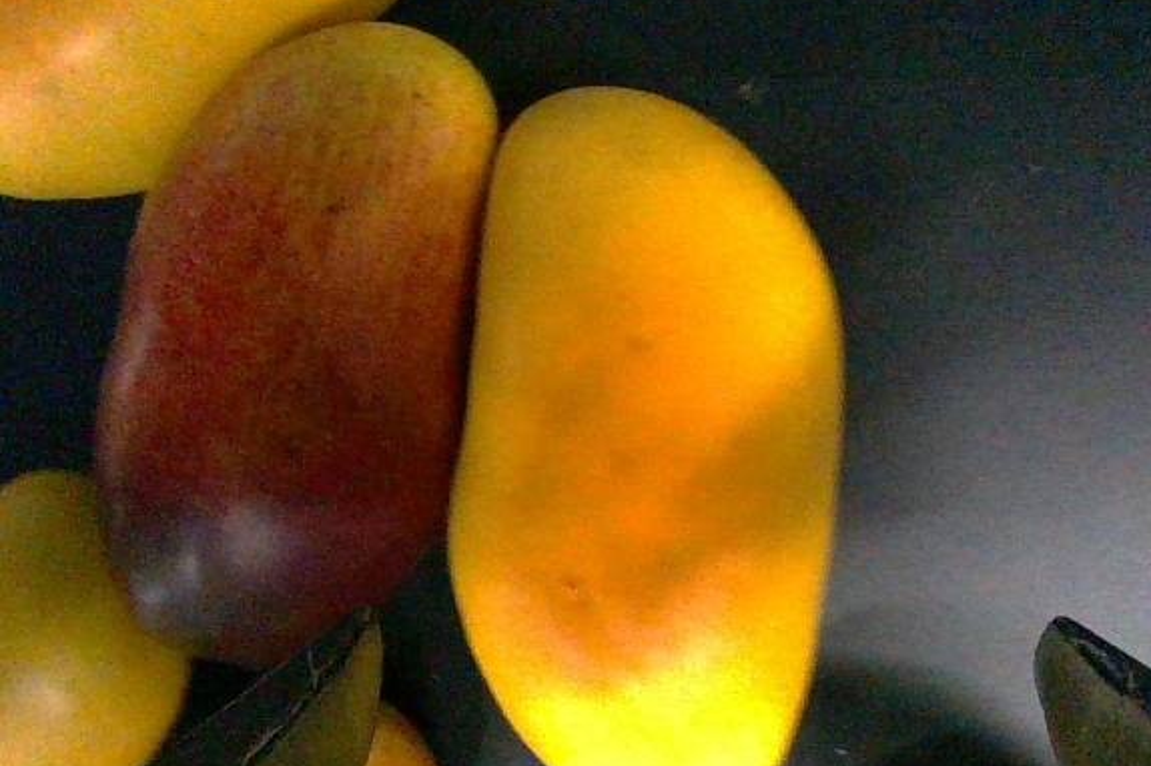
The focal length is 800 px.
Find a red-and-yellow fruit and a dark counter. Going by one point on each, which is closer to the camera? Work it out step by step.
Red-and-yellow fruit: pixel (291, 333), depth ~ 12.0 cm
Dark counter: pixel (1045, 271), depth ~ 14.6 cm
Depths: 12.0 < 14.6
Answer: red-and-yellow fruit
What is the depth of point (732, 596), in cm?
11.2
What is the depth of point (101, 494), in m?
0.134
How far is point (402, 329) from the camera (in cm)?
12.2
